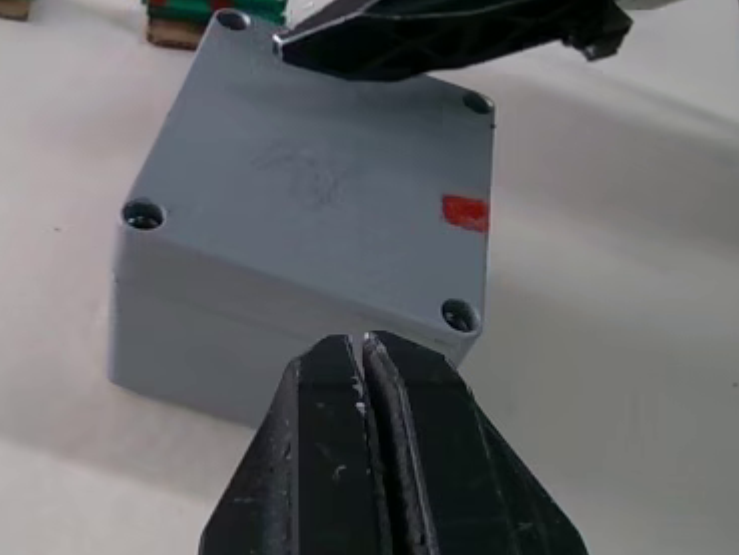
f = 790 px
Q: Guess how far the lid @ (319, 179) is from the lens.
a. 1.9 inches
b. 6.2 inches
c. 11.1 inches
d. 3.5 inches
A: b
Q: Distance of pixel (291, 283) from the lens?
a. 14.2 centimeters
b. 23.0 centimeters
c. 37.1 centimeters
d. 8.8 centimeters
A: a
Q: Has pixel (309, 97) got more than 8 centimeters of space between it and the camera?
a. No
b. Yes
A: b
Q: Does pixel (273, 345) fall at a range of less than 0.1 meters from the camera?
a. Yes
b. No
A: b
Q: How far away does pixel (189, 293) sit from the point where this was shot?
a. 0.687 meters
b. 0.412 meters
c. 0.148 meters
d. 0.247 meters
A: c
